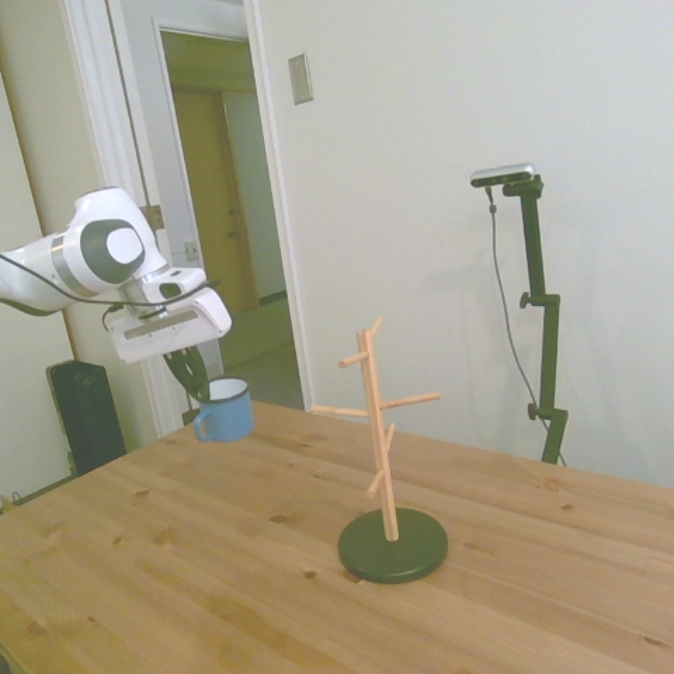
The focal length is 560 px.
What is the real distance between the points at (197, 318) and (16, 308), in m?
0.237
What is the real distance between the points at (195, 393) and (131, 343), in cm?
12.8
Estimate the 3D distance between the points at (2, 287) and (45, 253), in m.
0.066
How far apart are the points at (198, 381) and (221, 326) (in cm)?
11.4
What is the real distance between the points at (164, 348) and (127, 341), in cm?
6.6
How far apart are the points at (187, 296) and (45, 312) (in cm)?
18.9
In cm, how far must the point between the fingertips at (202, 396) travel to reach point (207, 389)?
1.5
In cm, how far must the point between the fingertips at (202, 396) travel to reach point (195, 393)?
1.5
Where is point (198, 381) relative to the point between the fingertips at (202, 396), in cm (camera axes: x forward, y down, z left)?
-2.6, -2.7, 0.1
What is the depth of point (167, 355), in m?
0.875
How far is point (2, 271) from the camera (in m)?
0.699
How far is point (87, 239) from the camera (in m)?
0.695
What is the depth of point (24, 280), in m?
0.721
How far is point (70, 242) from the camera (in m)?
0.697
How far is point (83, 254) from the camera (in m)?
0.690
